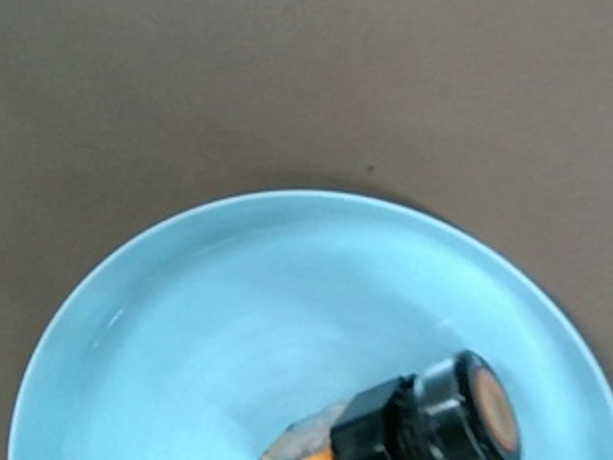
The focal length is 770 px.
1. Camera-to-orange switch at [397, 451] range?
20.1 centimeters.
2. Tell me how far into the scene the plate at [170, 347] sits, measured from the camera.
25.0 centimeters.
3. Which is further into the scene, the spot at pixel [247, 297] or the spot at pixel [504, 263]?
The spot at pixel [247, 297].
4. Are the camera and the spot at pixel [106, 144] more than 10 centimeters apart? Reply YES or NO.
YES.
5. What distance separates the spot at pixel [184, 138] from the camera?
24.1 centimeters.
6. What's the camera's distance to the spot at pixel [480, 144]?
21.9 centimeters.
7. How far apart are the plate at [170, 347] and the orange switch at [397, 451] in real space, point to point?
8.5 centimeters.
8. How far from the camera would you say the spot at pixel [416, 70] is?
22.1 centimeters.
